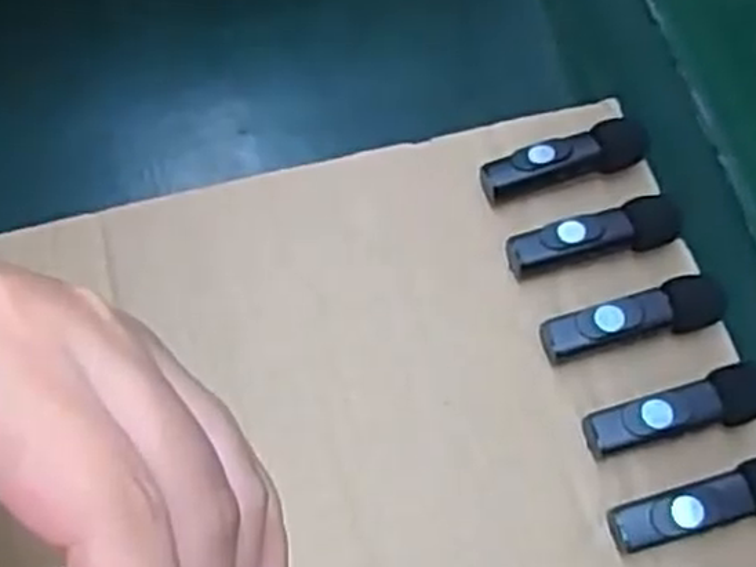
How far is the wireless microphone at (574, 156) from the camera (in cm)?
37.4
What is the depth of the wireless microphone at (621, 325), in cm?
34.6
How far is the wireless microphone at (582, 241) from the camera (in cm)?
36.0
